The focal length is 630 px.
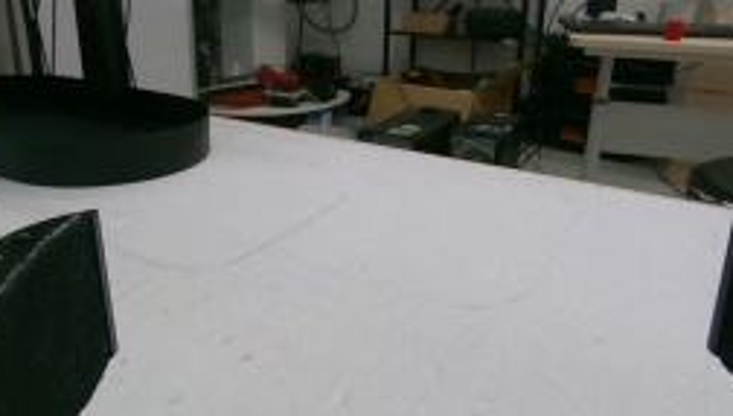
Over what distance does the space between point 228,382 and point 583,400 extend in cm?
12.1

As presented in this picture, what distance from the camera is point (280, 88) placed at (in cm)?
305.5

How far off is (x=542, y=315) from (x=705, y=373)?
0.062 meters

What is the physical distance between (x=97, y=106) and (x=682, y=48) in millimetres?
1155

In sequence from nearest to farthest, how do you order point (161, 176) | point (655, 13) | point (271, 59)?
point (161, 176), point (655, 13), point (271, 59)

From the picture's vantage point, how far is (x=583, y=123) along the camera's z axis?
280.0cm

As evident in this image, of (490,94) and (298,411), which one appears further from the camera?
(490,94)

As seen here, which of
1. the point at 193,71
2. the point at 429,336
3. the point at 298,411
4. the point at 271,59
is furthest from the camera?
the point at 271,59

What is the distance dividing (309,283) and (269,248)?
0.042m

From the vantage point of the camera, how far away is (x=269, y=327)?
0.251 m

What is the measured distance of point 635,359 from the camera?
0.239 metres

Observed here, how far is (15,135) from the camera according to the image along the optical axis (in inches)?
20.01

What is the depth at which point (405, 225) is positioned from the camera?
0.354m

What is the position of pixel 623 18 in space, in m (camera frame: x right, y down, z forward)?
(0.625, -0.460, 1.559)

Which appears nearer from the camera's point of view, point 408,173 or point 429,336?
point 429,336

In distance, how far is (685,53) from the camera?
129.2 cm

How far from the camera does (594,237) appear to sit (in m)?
0.344

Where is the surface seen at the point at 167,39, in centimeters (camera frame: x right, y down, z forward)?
(-75.3, -63.6, 235.5)

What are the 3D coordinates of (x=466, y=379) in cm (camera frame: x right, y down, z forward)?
(3.5, 6.0, 22.4)

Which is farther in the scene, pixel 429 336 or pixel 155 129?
pixel 155 129

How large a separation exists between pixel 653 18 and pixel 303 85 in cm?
163.5

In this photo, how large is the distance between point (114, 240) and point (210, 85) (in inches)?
108.61

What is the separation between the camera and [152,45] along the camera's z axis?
90.84 inches
